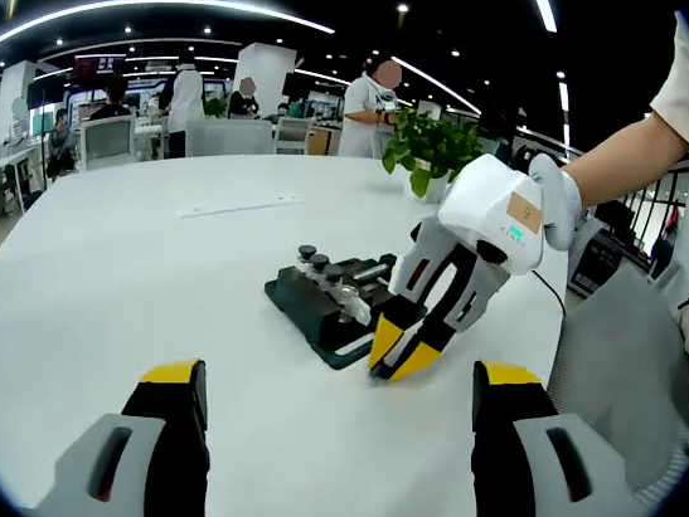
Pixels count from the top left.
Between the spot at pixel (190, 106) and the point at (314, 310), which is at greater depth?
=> the spot at pixel (190, 106)
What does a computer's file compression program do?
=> It makes files take up less storage space by encoding their data more compactly.
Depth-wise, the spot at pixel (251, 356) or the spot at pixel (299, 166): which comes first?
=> the spot at pixel (251, 356)
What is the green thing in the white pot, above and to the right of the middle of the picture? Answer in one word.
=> Plant
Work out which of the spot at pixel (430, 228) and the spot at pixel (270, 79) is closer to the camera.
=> the spot at pixel (430, 228)
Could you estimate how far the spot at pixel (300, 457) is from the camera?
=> 5.6 inches
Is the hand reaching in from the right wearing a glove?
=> Yes, the hand on the right is wearing a glove.
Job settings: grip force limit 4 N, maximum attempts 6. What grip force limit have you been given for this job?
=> The grip force limit is 4 N.
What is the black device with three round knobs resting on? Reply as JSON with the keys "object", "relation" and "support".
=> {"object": "black device with three round knobs", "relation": "on", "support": "white table"}
